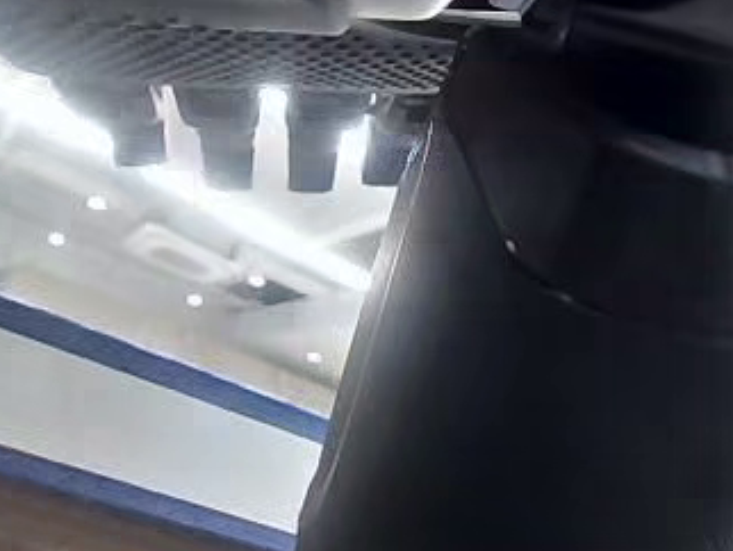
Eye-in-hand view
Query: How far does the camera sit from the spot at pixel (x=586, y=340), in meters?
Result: Around 0.048 m
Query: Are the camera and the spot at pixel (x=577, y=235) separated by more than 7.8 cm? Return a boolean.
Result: False
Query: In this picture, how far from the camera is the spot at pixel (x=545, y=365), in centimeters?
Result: Around 4.9 cm
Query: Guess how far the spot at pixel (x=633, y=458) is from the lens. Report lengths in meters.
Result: Around 0.049 m
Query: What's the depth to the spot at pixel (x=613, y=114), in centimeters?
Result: Around 4.7 cm
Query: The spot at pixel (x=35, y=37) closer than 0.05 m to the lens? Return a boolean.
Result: False
